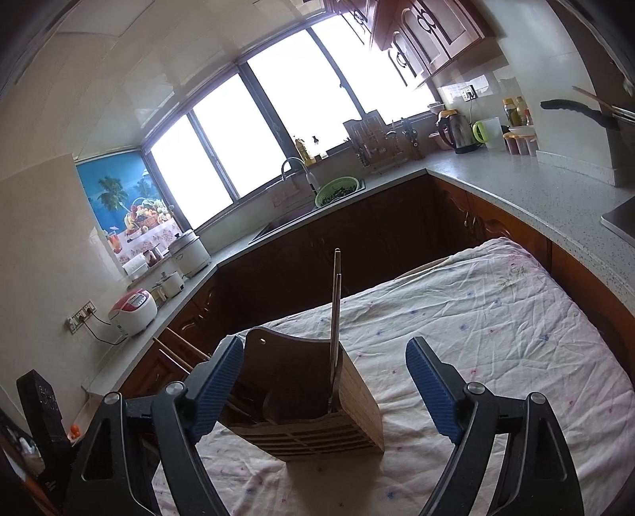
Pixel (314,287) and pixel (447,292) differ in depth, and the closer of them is pixel (447,292).
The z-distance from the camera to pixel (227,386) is 8.9 cm.
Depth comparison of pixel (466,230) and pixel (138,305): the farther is pixel (138,305).
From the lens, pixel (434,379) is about 8.0 cm away.
